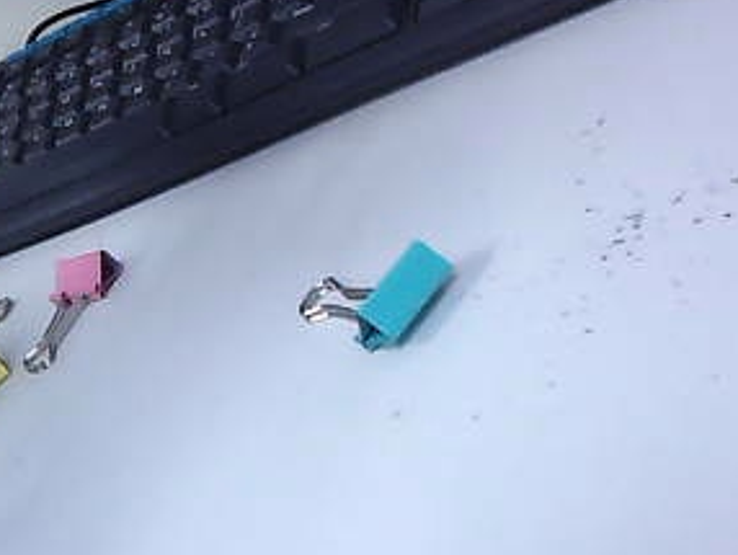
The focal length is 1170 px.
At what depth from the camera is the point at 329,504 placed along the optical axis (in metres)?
0.261

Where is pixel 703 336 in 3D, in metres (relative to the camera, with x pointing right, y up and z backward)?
(0.066, -0.012, -0.242)

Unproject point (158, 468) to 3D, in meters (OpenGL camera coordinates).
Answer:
(-0.055, -0.051, -0.305)

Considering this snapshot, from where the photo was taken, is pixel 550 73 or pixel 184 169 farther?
pixel 184 169

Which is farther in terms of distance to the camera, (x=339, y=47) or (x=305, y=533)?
(x=339, y=47)

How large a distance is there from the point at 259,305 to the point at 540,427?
0.117 meters

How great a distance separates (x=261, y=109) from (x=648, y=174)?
6.19 inches

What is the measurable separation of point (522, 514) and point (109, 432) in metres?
0.145

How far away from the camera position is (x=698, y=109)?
302mm

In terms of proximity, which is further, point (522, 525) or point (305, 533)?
point (305, 533)

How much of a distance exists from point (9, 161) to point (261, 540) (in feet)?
0.926

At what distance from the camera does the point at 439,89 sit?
38.3cm

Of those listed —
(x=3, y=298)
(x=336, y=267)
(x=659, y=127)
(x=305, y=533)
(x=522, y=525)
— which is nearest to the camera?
(x=522, y=525)

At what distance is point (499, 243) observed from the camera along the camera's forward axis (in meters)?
0.302

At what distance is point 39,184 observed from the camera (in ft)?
1.506

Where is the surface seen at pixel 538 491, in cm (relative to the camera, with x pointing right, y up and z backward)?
(3.3, -4.2, -23.3)

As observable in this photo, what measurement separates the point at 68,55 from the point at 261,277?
0.752 feet

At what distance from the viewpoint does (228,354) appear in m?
0.329

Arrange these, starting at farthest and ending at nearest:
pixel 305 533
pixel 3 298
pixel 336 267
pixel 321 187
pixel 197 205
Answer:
pixel 3 298 → pixel 197 205 → pixel 321 187 → pixel 336 267 → pixel 305 533

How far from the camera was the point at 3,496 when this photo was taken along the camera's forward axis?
0.334m

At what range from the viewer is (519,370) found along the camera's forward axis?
262 mm

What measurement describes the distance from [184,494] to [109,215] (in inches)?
7.31

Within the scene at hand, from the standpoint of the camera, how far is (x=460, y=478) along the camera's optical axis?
246 millimetres
